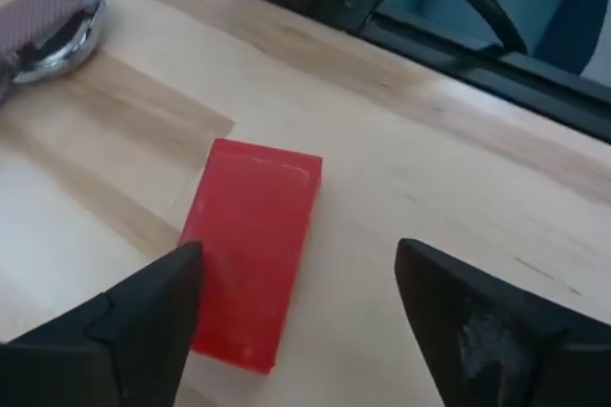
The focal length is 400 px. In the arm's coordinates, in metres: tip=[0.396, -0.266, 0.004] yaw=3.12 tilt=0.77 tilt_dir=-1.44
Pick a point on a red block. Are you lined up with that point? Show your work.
Red block: pixel (254, 252)
Going straight down, the gripper lands at: (304, 257)
Offset right in the picture ≈ -0.013 m
Offset up in the picture ≈ 0.002 m
Picture right, in the arm's axes = (cos(yaw), sin(yaw)) = (cos(3.12), sin(3.12)) = (-1.000, 0.022)
Picture up, in the arm's axes = (-sin(yaw), cos(yaw)) = (-0.022, -1.000)
Move = offset right × picture right + offset up × picture up = -0.013 × (-1.000, 0.022) + 0.002 × (-0.022, -1.000) = (0.013, -0.002) m
Goal = tip + move = (0.396, -0.266) + (0.013, -0.002) = (0.409, -0.268) m
Distance to move = √(0.013² + (-0.002)²) = 0.013 m
Lined up (within 0.02 m)? 0.013 < 0.02, so yes
